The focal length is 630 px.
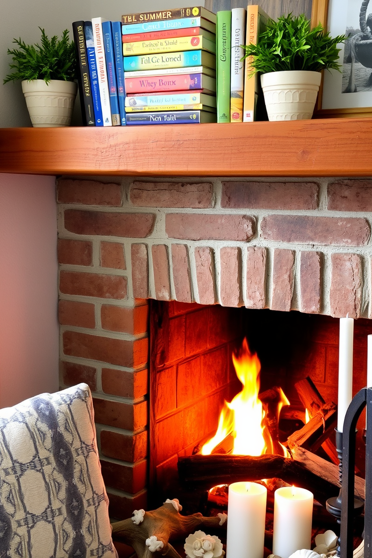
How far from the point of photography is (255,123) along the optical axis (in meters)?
1.27

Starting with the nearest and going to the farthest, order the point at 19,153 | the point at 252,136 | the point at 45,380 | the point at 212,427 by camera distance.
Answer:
the point at 252,136 < the point at 19,153 < the point at 45,380 < the point at 212,427

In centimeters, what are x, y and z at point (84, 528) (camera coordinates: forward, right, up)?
(124, -20, -50)

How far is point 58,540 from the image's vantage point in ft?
3.94

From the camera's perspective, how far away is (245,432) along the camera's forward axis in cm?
198

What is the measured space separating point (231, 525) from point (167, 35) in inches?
47.9

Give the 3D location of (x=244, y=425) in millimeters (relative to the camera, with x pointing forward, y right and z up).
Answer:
(2001, 185, -469)

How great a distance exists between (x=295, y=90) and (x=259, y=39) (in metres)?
0.14

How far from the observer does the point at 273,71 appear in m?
1.33

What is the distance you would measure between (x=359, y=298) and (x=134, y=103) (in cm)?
68

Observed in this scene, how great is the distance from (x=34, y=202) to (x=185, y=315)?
57cm

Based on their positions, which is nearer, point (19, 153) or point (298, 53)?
point (298, 53)

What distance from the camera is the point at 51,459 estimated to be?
1.23 meters

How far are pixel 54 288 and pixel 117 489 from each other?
62cm

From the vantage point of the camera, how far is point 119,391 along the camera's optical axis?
1.80 meters

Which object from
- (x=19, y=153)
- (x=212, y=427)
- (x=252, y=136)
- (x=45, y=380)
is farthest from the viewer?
(x=212, y=427)

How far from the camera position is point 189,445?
2052mm

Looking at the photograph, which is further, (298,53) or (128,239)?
(128,239)

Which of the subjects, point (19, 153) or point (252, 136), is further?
point (19, 153)

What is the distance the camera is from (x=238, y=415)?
203 cm

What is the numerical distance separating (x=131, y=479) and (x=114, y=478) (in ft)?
0.20

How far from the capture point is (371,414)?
1.01 m

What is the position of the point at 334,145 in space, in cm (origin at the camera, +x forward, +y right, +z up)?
(119, 28, 25)
